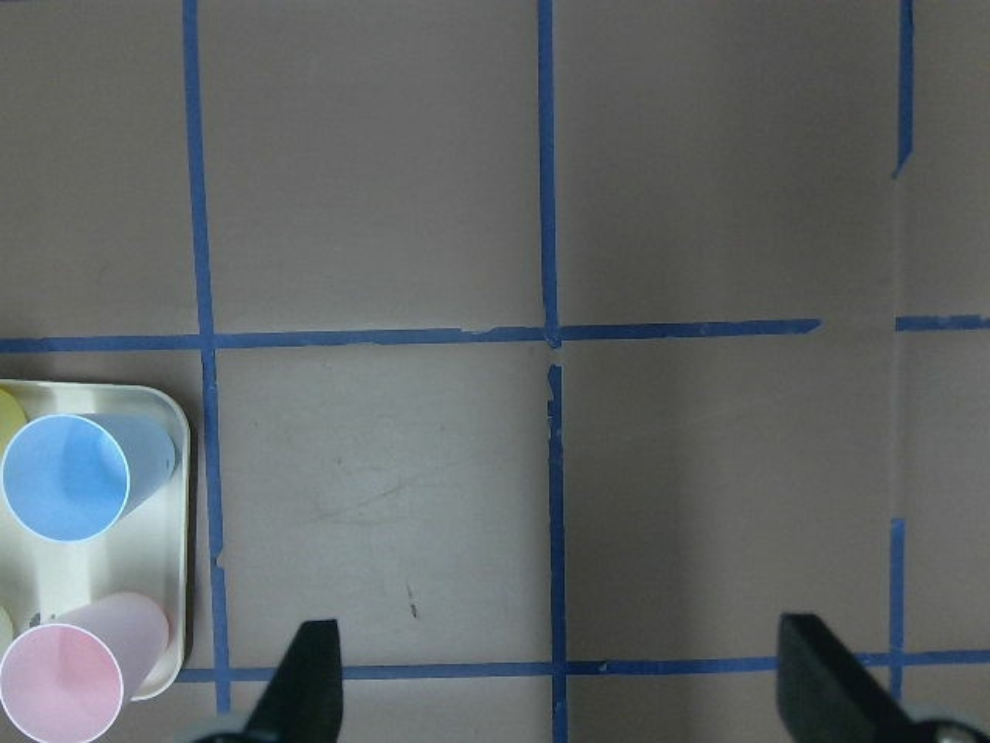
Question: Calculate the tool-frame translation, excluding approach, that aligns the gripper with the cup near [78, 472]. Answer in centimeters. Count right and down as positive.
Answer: (-29.4, 4.3)

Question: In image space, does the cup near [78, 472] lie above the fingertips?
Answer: yes

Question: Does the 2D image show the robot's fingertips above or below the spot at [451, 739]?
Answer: above

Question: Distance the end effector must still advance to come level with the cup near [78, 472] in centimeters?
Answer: 30.8

